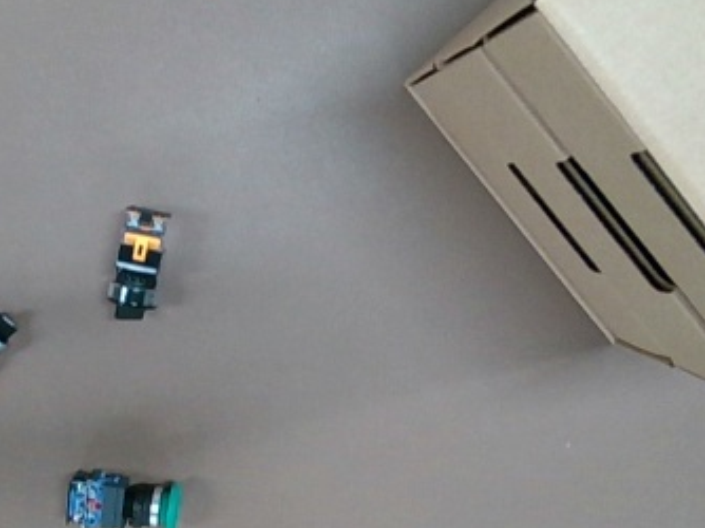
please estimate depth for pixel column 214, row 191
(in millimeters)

569 millimeters

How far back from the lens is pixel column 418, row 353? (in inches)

23.7 inches

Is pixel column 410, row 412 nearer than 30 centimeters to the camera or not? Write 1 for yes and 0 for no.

0

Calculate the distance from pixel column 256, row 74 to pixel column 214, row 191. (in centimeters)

8.4 centimeters

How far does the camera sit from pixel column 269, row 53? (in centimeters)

56.6 centimeters

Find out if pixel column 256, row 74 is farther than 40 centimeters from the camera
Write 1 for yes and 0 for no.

1

